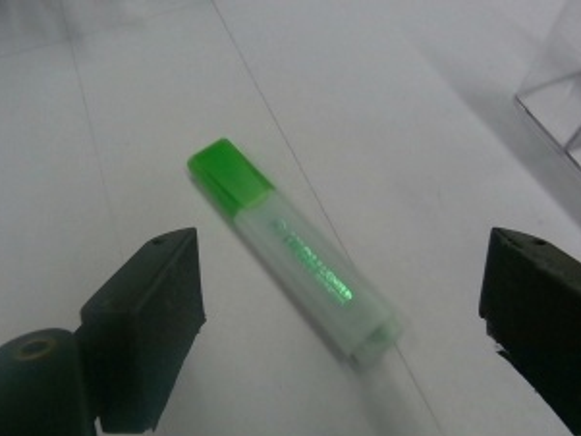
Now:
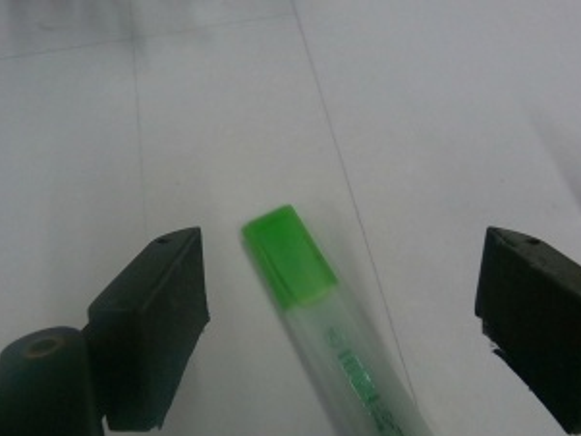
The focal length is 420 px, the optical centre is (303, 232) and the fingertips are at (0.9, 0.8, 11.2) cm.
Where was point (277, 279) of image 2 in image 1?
[222, 193]
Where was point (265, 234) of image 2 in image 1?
[207, 161]
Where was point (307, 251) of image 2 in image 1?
[245, 168]
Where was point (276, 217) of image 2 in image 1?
[215, 147]
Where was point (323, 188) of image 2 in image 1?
[254, 128]
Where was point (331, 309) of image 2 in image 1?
[271, 206]
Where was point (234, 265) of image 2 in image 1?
[186, 196]
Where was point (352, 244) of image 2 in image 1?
[285, 164]
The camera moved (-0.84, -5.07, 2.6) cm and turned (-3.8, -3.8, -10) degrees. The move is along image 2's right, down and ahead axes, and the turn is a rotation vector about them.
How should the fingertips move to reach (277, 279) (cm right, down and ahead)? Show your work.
Same point in image 1: (222, 193)
Lens distortion: small
With the camera's turn undone = (222, 193) rotated by (3.8, 3.8, 10) degrees = (260, 154)
Shift in y = 154 − 279 = -125 px
Pixels from centre = 154 − 232 = -78 px
Depth = (focal length × move down − pixels from centre × move ahead) ÷ shift = (420 × (-5.07) − (-78) × 2.6) ÷ (-125) = (-2129.4 − (-202.8)) ÷ (-125) = -1926.6 ÷ (-125) = 15.4 cm
Right of the camera = (x − centre x) × depth ÷ focal length = (277 − 303) × 15.4 ÷ 420 = -1.0 cm
Down from the camera = (y − centre y) × depth ÷ focal length = (279 − 232) × 15.4 ÷ 420 = 1.7 cm
From the fingertips = (right, down, depth) − fingertips = (-1.0, 1.7, 15.4) − (0.9, 0.8, 11.2) = (-1.9, 0.9, 4.2) cm
Between the fingers? no
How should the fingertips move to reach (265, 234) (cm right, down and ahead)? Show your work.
Same point in image 1: (207, 161)
Lens distortion: small
With the camera's turn undone = (207, 161) rotated by (3.8, 3.8, 10) degrees = (251, 120)
Shift in y = 120 − 234 = -114 px
Pixels from centre = 120 − 232 = -112 px
Depth = (focal length × move down − pixels from centre × move ahead) ÷ shift = (420 × (-5.07) − (-112) × 2.6) ÷ (-114) = (-2129.4 − (-291.2)) ÷ (-114) = -1838.2 ÷ (-114) = 16.1 cm
Right of the camera = (x − centre x) × depth ÷ focal length = (265 − 303) × 16.1 ÷ 420 = -1.5 cm
Down from the camera = (y − centre y) × depth ÷ focal length = (234 − 232) × 16.1 ÷ 420 = 0.1 cm
From the fingertips = (right, down, depth) − fingertips = (-1.5, 0.1, 16.1) − (0.9, 0.8, 11.2) = (-2.4, -0.7, 4.9) cm
Between the fingers? no
